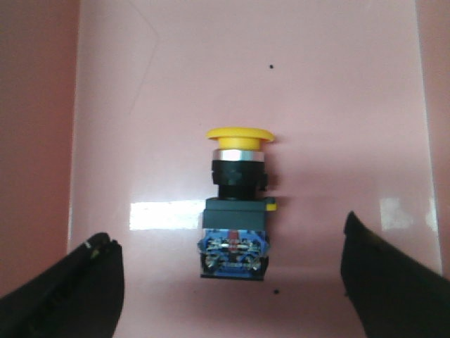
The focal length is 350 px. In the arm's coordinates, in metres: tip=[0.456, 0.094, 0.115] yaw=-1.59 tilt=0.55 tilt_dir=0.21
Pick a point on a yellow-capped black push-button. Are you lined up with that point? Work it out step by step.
Yellow-capped black push-button: at (235, 204)
Going straight down, the gripper lands at: (247, 244)
Error right in the picture ≈ -0.005 m
Error up in the picture ≈ 0.020 m
Picture right, in the arm's axes = (cos(yaw), sin(yaw)) = (cos(-1.59), sin(-1.59)) = (-0.019, -1.000)
Picture up, in the arm's axes = (-sin(yaw), cos(yaw)) = (1.000, -0.019)
Move = error right · picture right + error up · picture up = -0.005 · (-0.019, -1.000) + 0.020 · (1.000, -0.019) = (0.020, 0.005) m
Goal = tip + move = (0.456, 0.094) + (0.020, 0.005) = (0.476, 0.099) m
Distance to move = √(0.020² + 0.005²) = 0.021 m
Lined up (within 0.02 m)? 0.021 ≥ 0.02, so no
